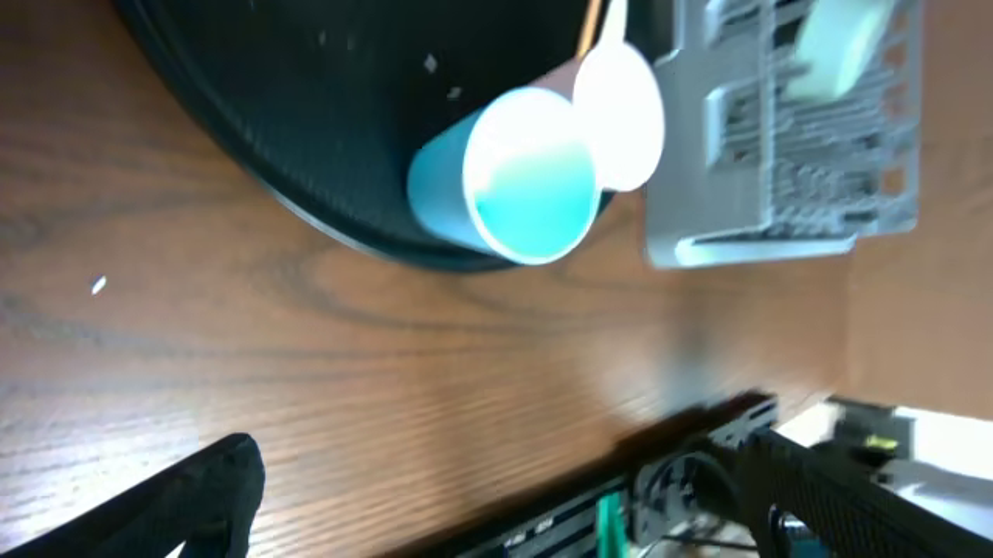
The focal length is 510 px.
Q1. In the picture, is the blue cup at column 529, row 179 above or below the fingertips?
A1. above

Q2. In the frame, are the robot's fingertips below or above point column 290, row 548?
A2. above

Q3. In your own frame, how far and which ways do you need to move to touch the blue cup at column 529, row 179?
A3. 1.6 centimetres to the right / 0.2 centimetres up / 19.6 centimetres forward

